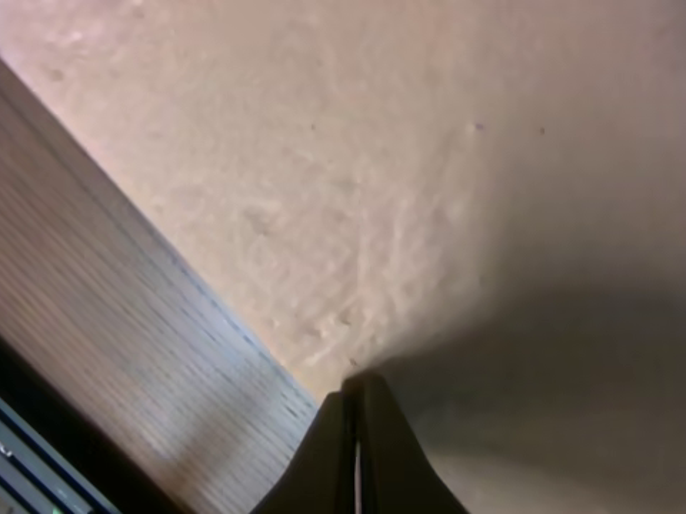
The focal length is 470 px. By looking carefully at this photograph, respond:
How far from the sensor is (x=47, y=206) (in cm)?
23.3

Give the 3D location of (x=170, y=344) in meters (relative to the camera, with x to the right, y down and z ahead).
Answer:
(-0.085, 0.043, 0.231)

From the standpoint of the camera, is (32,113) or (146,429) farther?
(146,429)

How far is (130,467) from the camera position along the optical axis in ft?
0.845

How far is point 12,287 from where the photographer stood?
9.90 inches

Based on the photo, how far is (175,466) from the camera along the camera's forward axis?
0.249m

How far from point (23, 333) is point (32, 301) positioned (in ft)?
0.070

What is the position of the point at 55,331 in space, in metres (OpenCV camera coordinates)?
(-0.153, 0.040, 0.250)

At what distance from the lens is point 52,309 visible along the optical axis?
0.810 ft

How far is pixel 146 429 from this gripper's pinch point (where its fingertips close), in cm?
19.5

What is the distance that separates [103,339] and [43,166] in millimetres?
90

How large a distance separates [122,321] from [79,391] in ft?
0.182

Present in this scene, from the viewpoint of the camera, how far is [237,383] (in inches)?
8.87

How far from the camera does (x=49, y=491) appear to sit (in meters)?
0.256

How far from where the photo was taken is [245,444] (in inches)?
9.15

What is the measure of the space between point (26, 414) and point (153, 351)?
0.276ft

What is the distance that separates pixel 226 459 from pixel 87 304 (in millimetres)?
106

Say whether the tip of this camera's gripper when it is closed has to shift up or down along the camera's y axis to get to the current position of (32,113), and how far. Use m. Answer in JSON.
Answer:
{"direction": "up", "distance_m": 0.103}

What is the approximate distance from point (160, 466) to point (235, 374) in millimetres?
77

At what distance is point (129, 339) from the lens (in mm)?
237

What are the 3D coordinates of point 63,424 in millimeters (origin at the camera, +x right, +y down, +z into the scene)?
(-152, 92, 257)
